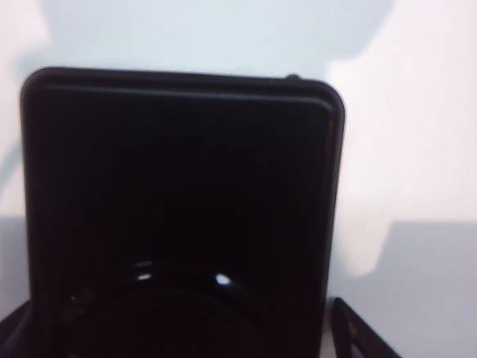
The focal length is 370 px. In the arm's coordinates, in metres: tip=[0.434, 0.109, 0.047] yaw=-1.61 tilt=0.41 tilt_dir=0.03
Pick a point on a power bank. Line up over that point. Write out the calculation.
Power bank: pixel (179, 212)
Spot straight below the gripper: (186, 305)
Offset right in the image ≈ 0.000 m
Offset up in the image ≈ 0.027 m
Image right, in the arm's axes = (cos(yaw), sin(yaw)) = (cos(-1.61), sin(-1.61)) = (-0.039, -0.999)
Image up, in the arm's axes = (-sin(yaw), cos(yaw)) = (0.999, -0.039)
Move = offset right * image right + offset up * image up = 0.000 * (-0.039, -0.999) + 0.027 * (0.999, -0.039) = (0.027, -0.001) m
New position = tip + move = (0.434, 0.109) + (0.027, -0.001) = (0.461, 0.108) m
Length of the move = sqrt(0.027^2 + (-0.001)^2) = 0.027 m
Already lined up (within 0.02 m)? 0.027 >= 0.02, so no
